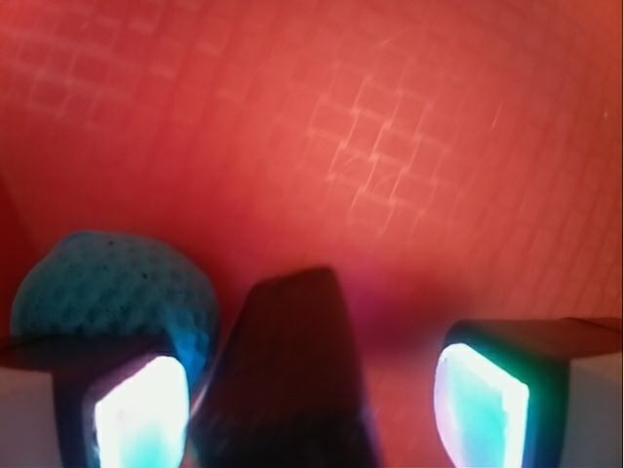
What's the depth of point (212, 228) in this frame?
Its depth is about 8.6cm.
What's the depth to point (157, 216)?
8.4cm from the camera.
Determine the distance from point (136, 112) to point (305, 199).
Close to 4.9cm.
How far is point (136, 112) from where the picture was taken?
Approximately 7.9cm.
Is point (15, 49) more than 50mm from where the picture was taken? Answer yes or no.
yes
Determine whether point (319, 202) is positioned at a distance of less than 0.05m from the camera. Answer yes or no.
no
